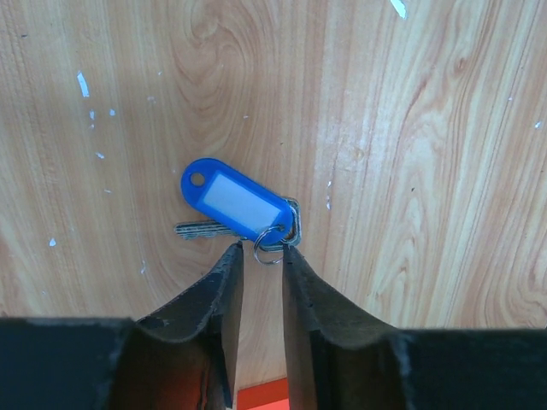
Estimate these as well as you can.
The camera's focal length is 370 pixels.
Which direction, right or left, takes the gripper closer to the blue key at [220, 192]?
left
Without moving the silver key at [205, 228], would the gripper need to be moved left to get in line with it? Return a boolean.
true
